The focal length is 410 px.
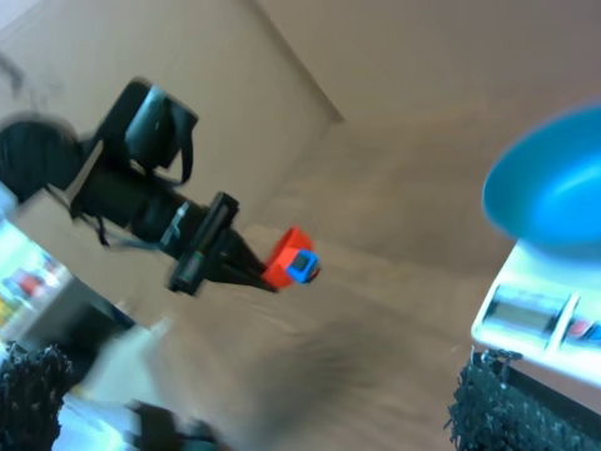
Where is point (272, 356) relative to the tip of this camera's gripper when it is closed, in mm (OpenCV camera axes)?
(-37, 171, 544)

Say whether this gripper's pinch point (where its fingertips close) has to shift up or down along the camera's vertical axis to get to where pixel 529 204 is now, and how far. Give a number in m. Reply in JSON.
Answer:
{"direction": "up", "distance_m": 0.056}

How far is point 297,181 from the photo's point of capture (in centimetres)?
106.3

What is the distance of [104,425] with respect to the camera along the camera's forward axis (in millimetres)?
397

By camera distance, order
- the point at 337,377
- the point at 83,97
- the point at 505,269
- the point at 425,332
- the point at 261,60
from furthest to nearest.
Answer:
the point at 261,60 → the point at 83,97 → the point at 337,377 → the point at 425,332 → the point at 505,269

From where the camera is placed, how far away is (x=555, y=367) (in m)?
0.368

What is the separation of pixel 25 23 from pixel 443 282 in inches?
35.21

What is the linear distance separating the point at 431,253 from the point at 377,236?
0.121 m

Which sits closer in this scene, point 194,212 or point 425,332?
point 194,212

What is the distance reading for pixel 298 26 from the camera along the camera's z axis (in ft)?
3.054

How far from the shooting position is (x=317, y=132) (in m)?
1.142

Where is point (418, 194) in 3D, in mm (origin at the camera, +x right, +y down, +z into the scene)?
(192, -50, 682)

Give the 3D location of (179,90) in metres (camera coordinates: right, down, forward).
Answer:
(-0.282, -0.314, 0.927)

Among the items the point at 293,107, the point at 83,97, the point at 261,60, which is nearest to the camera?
the point at 83,97

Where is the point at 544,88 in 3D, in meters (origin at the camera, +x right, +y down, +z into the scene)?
(0.378, -0.214, 0.662)

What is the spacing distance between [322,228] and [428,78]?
358mm

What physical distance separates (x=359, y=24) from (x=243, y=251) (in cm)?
62.7

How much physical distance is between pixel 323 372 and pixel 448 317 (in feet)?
0.587

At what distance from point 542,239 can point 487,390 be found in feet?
1.002

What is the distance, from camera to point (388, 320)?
1.770 feet

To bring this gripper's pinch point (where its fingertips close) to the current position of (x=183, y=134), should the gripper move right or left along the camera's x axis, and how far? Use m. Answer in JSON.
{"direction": "left", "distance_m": 0.096}

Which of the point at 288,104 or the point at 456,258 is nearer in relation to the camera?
the point at 456,258

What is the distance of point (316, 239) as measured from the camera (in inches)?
31.27

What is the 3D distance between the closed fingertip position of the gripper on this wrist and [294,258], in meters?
0.287

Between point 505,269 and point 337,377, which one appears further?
point 337,377

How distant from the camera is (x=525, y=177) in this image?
1.479 ft

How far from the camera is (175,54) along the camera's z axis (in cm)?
90.9
